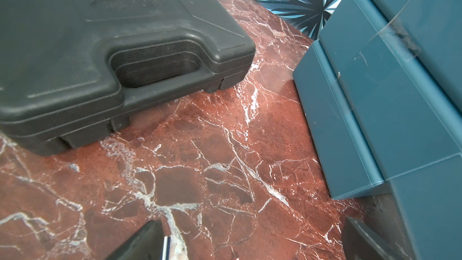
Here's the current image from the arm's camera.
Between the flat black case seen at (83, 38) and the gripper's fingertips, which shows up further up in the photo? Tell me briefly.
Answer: In the photo, the flat black case seen at (83, 38) appears further up.
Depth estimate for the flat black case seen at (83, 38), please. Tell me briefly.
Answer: It's about 15.7 centimetres away.
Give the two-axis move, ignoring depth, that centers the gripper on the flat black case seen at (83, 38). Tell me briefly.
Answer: 14.0 centimetres to the left and 7.3 centimetres up should do it.
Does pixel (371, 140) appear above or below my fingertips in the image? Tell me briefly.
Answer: In the image, pixel (371, 140) is above the fingertips.
